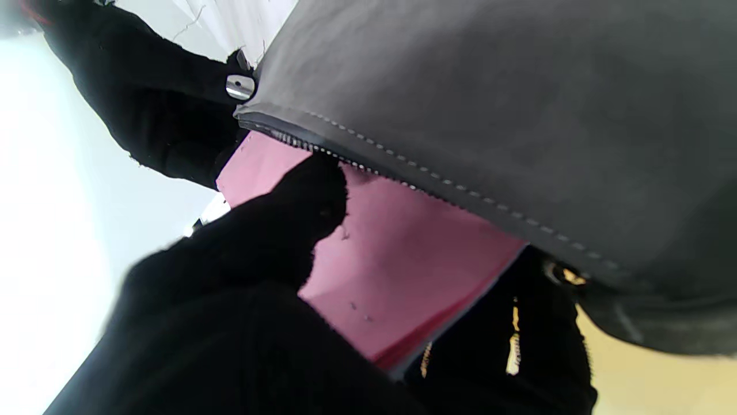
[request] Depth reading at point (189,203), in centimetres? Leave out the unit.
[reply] 110.7
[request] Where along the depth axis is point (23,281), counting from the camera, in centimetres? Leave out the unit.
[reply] 86.2
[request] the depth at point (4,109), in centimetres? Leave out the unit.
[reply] 70.3
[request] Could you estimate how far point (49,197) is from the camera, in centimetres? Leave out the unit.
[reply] 82.8
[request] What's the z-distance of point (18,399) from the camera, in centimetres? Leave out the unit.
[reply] 98.1
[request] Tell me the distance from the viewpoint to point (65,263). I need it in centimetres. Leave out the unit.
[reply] 91.9
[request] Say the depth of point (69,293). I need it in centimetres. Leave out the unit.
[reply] 95.8
